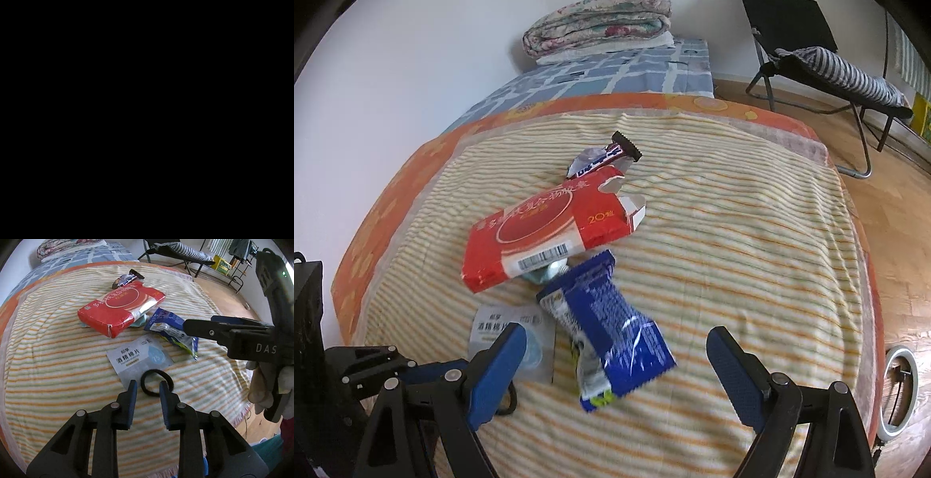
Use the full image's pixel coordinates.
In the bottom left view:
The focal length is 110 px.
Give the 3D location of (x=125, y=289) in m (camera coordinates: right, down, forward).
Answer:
(-0.039, -0.115, 0.174)

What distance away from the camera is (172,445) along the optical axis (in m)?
0.108

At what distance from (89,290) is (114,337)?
0.162m

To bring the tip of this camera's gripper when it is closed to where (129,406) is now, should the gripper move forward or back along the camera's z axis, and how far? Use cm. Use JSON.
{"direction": "back", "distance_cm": 5.1}

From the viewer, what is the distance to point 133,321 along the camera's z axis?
142mm

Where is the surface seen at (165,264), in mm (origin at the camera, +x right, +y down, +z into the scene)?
(266, -1355, 1276)

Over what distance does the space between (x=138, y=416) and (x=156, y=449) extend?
0.051 meters

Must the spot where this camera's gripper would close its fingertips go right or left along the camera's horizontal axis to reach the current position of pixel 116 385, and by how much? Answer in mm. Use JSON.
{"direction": "left", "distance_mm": 37}

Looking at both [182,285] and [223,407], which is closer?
[223,407]

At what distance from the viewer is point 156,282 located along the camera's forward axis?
10.28 inches

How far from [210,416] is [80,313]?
186 millimetres

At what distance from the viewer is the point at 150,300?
0.162 m

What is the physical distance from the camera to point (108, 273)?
0.791 ft

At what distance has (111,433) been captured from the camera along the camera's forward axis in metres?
0.051

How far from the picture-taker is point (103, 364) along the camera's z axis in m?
0.136

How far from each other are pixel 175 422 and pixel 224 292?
2084 mm

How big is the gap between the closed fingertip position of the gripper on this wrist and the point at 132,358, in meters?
0.039

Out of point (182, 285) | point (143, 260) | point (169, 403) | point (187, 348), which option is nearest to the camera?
point (169, 403)

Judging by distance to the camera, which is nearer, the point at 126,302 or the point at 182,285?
the point at 126,302

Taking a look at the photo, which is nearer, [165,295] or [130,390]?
[130,390]

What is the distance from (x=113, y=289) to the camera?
0.205m

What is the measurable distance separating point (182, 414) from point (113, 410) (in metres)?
0.048

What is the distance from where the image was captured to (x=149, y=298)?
16.3 cm

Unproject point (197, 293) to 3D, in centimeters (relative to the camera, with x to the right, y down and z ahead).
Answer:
(16.3, -19.8, 30.1)

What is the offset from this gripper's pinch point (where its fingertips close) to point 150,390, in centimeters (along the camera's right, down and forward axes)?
(0.3, 0.9, 0.4)

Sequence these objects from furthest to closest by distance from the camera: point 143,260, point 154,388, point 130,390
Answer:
point 143,260
point 154,388
point 130,390

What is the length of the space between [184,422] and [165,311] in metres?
0.167
